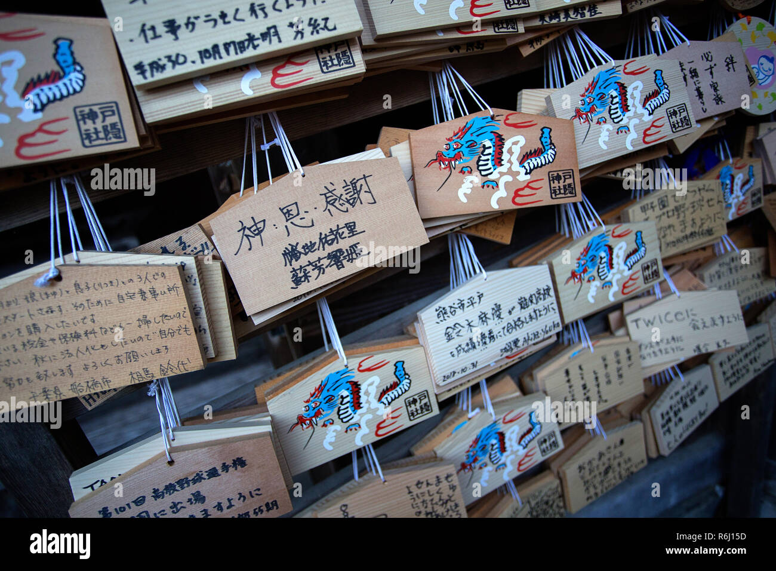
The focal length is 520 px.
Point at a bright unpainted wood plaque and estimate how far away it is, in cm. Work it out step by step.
Position in the image: (253, 83)
Edge pixels: (142, 110), (361, 57)
Apparent span = √((361 − 142)² + (110 − 57)²) = 225 px
Real span ≈ 12.5 cm
Depth = focal length × real span ÷ apparent span = 520 × 12.5 ÷ 225 = 28.9 cm
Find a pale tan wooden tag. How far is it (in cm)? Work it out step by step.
Position in the image: (197, 485)
Edge pixels: (73, 503), (279, 472)
Apparent span = √((279 − 73)² + (503 − 472)²) = 208 px
Real span ≈ 13.0 cm
Depth = focal length × real span ÷ apparent span = 520 × 13.0 ÷ 208 = 32.5 cm
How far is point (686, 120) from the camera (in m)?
0.466
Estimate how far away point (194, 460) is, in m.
0.321
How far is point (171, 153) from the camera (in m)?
0.334
